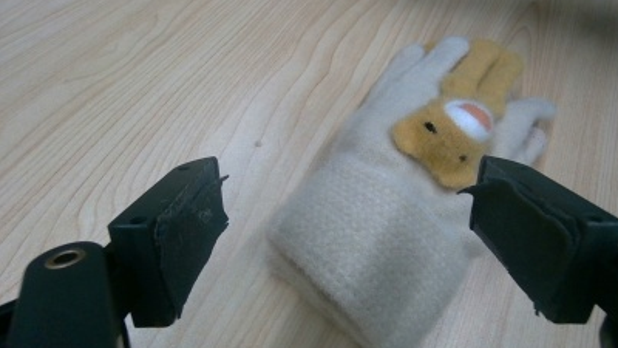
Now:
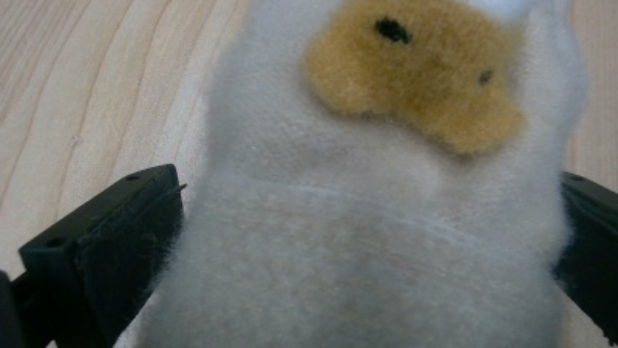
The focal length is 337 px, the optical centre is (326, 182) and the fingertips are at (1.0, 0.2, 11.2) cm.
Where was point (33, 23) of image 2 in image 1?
[244, 77]
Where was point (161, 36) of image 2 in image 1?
[311, 100]
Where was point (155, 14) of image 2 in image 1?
[309, 88]
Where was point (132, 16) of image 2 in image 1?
[296, 86]
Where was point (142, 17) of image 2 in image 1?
[302, 88]
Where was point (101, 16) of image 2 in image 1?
[279, 82]
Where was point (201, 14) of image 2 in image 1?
[335, 94]
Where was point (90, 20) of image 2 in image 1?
[273, 83]
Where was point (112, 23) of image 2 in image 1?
[285, 87]
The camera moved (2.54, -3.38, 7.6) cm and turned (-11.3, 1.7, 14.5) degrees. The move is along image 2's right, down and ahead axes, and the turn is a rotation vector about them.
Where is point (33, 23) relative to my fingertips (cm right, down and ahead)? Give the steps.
In image 1: (244, 77)
Lens distortion: small
Without the rotation = (244, 77) rotated by (11.3, -1.7, -14.5) degrees = (192, 26)
Shift in x = 192 - 33 = 159 px
Pixels from centre = 192 - 326 = -134 px
Depth = (focal length · move right - pixels from centre · move ahead) / shift = (337 · 2.54 - (-134) · 7.6) / 159 = (855.98 - (-1018.4)) / 159 = 1874.38 / 159 = 11.8 cm
Right of the camera = (x - centre x) · depth / focal length = (33 - 326) · 11.8 / 337 = -10.3 cm
Down from the camera = (y - centre y) · depth / focal length = (23 - 182) · 11.8 / 337 = -5.6 cm
Offset = (right, down, depth) - fingertips = (-10.3, -5.6, 11.8) - (1.0, 0.2, 11.2) = (-11.3, -5.8, 0.6) cm
Would closing now pinch that exact spot? no
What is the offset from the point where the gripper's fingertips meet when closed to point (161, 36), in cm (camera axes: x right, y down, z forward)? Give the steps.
In image 1: (311, 100)
Lens distortion: small
Without the rotation = (311, 100) rotated by (11.3, -1.7, -14.5) degrees = (269, 34)
Shift in x = 269 - 161 = 108 px
Pixels from centre = 269 - 326 = -57 px
Depth = (focal length · move right - pixels from centre · move ahead) / shift = (337 · 2.54 - (-57) · 7.6) / 108 = (855.98 - (-433.2)) / 108 = 1289.18 / 108 = 11.9 cm
Right of the camera = (x - centre x) · depth / focal length = (161 - 326) · 11.9 / 337 = -5.8 cm
Down from the camera = (y - centre y) · depth / focal length = (36 - 182) · 11.9 / 337 = -5.2 cm
Offset = (right, down, depth) - fingertips = (-5.8, -5.2, 11.9) - (1.0, 0.2, 11.2) = (-6.8, -5.4, 0.7) cm
Would closing now pinch that exact spot? no
